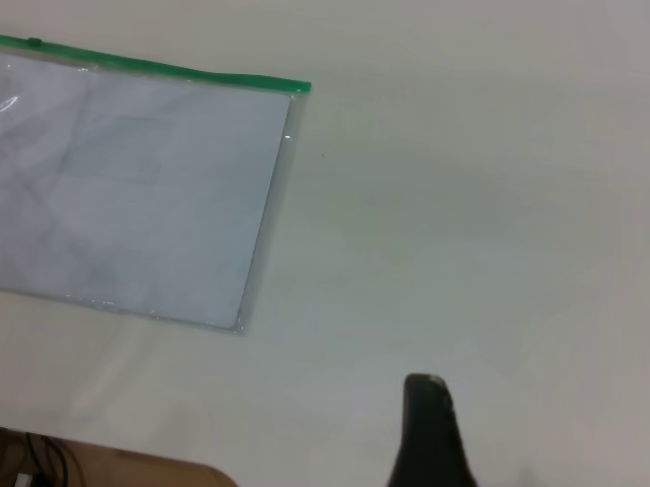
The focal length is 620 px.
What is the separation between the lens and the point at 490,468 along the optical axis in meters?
0.443

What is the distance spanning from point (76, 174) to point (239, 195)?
15.2 centimetres

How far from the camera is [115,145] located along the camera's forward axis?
0.566 metres

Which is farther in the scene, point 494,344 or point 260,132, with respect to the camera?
point 260,132

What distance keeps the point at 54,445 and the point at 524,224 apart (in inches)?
16.17

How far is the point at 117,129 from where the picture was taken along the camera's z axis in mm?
571

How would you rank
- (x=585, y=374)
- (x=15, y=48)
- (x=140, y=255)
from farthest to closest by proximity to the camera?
(x=15, y=48) > (x=140, y=255) > (x=585, y=374)

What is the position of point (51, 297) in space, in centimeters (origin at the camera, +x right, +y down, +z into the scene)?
(-22.6, 4.1, 52.5)

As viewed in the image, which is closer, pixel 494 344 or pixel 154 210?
pixel 494 344

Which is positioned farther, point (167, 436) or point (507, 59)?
point (507, 59)

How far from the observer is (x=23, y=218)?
551mm

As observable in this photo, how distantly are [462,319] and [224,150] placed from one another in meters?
0.252

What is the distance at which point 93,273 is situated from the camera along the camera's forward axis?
20.75 inches

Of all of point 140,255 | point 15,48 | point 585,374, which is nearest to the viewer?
point 585,374

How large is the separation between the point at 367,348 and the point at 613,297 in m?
0.190

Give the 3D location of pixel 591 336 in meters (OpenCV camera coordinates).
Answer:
(0.203, 0.065, 0.465)

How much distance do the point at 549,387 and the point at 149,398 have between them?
0.997ft

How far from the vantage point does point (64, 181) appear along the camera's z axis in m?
0.559

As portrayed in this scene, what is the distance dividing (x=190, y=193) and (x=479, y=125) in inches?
10.12

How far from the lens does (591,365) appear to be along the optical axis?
1.502ft

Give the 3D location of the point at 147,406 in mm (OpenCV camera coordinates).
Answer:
(-134, 123, 486)

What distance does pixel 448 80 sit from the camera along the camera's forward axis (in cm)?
54.9

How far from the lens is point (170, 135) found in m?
0.563
